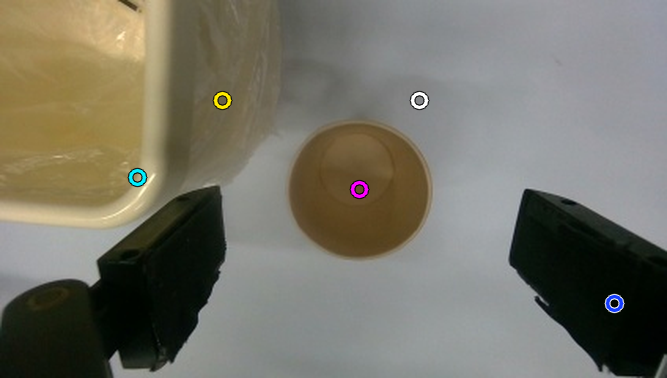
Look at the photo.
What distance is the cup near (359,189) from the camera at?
~0.253 m
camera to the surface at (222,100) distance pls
~0.138 m
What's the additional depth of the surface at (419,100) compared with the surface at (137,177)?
~0.130 m
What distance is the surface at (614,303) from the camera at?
~0.064 m
